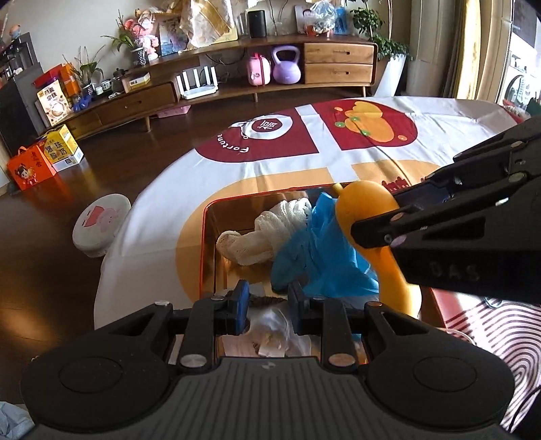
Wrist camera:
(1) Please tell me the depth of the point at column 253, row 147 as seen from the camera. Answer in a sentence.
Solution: The point at column 253, row 147 is at a depth of 1.4 feet.
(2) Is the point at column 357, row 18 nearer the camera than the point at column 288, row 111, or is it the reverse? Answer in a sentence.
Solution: When the point at column 357, row 18 and the point at column 288, row 111 are compared by distance to the camera, the closer is the point at column 288, row 111.
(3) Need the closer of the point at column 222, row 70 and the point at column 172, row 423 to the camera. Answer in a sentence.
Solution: Between the point at column 222, row 70 and the point at column 172, row 423, the one more in the foreground is the point at column 172, row 423.
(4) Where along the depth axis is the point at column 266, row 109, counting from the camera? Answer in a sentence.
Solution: The depth of the point at column 266, row 109 is 5.2 feet.
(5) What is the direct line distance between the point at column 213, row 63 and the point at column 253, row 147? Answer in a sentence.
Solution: A string stretched from the point at column 213, row 63 to the point at column 253, row 147 would measure 5.1 feet.
